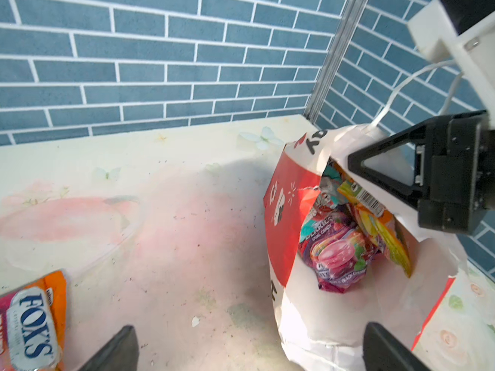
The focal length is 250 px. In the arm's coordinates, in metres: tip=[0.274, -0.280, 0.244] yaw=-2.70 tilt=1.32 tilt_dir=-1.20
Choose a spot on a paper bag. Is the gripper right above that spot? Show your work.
Paper bag: pixel (288, 216)
Going straight down, the gripper lands: below the picture
Gap right in the picture ≈ 0.061 m
Gap up in the picture ≈ 0.131 m
Picture right, in the arm's axes = (cos(yaw), sin(yaw)) = (cos(-2.70), sin(-2.70)) = (-0.904, -0.427)
Picture up, in the arm's axes = (-sin(yaw), cos(yaw)) = (0.427, -0.904)
Move = gap right × picture right + gap up × picture up = 0.061 × (-0.904, -0.427) + 0.131 × (0.427, -0.904) = (0.001, -0.144) m
Goal = tip + move = (0.274, -0.280) + (0.001, -0.144) = (0.275, -0.424) m
Distance to move = √(0.001² + (-0.144)²) = 0.144 m
Lined up (within 0.02 m)? 0.144 ≥ 0.02, so no
